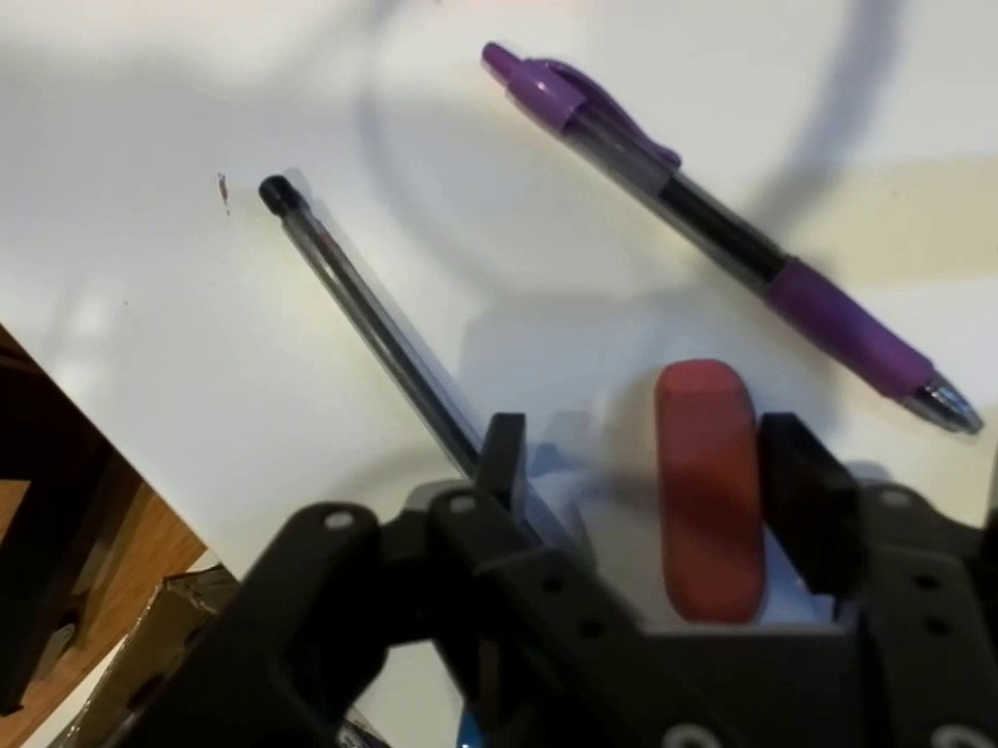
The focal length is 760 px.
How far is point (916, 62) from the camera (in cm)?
18.3
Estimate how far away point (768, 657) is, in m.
0.09
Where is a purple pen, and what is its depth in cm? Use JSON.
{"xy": [555, 91], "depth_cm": 18.0}
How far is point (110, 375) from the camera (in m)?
0.19
